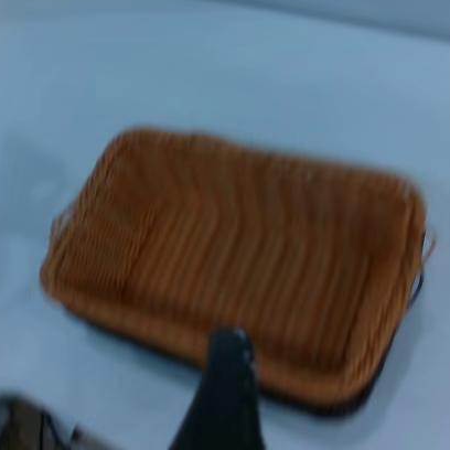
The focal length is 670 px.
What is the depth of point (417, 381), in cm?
58.5
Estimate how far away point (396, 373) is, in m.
0.593
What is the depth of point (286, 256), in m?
0.661
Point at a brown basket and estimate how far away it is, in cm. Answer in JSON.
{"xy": [244, 240], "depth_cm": 68.1}
